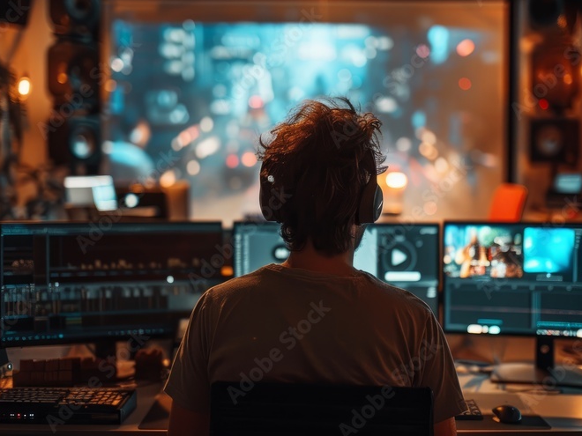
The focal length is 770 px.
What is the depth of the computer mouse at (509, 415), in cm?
202.3
